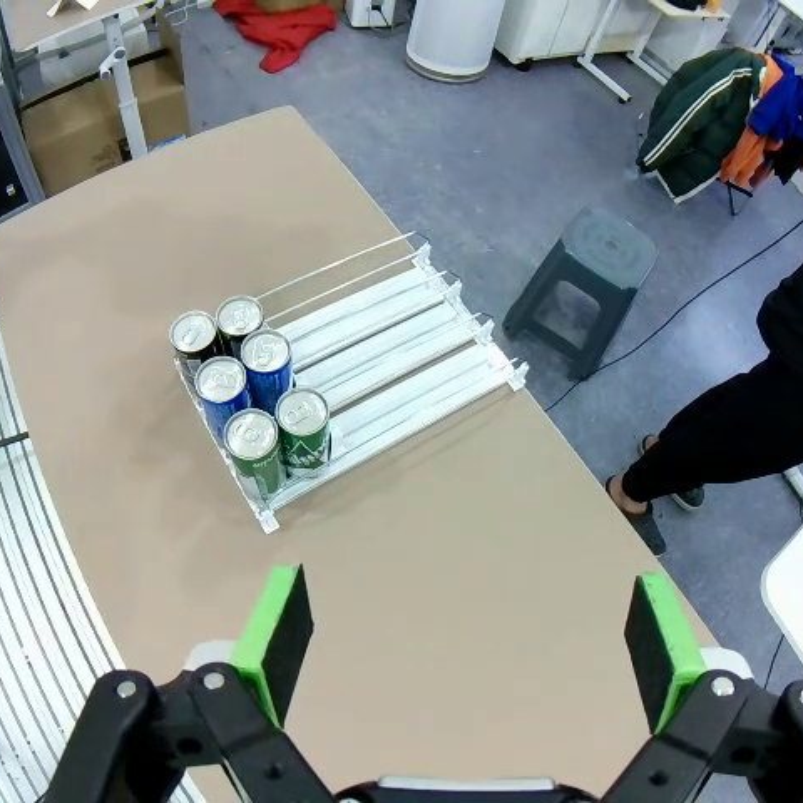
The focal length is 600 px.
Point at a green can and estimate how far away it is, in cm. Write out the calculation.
Pixel: (301, 410)
Edges: (281, 432), (328, 432)
Size in pixels = 328 - 281 = 47 px
Physical size ≈ 4.6 cm
Depth = focal length * physical size / size in pixels = 600 * 4.6 / 47 = 58.7 cm
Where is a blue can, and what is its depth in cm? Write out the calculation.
Pixel: (265, 350)
Edges: (248, 372), (290, 372)
Size in pixels = 290 - 248 = 42 px
Physical size ≈ 4.3 cm
Depth = focal length * physical size / size in pixels = 600 * 4.3 / 42 = 61.4 cm
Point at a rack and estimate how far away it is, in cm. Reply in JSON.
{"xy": [398, 355], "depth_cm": 76.8}
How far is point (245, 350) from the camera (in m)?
0.579
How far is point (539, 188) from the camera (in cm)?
225.0
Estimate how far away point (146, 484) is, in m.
0.638
